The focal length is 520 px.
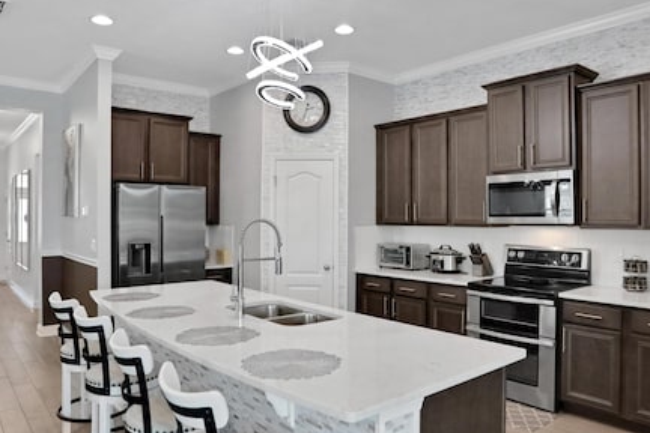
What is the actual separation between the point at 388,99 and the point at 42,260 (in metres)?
4.46

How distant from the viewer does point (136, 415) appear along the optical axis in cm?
223

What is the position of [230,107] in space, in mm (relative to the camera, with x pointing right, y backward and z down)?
(-1092, -6030, -1272)

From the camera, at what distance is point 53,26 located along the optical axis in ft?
13.9

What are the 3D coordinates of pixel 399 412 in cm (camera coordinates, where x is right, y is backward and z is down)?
(25, -171, 65)

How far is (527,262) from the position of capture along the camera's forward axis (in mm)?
4395

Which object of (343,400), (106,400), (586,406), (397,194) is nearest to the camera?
(343,400)

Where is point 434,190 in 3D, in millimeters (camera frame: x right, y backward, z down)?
(1062, -4983, -256)

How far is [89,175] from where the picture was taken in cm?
509

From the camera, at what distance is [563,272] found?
13.6 feet

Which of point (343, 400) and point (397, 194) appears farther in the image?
point (397, 194)

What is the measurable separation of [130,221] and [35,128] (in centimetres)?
400

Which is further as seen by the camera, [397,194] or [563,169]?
[397,194]

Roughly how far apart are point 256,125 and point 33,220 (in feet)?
14.6

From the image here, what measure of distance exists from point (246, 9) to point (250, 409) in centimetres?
285

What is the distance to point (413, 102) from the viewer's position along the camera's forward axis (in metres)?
5.54

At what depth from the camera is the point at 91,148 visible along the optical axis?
5.04 meters

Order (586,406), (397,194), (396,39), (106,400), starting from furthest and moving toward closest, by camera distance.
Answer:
(397,194) → (396,39) → (586,406) → (106,400)

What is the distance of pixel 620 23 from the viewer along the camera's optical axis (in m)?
3.85

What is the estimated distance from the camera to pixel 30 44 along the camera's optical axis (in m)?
4.67

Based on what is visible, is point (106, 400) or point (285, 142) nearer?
point (106, 400)

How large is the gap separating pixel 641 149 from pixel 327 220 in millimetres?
2830

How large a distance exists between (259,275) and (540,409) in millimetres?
2959
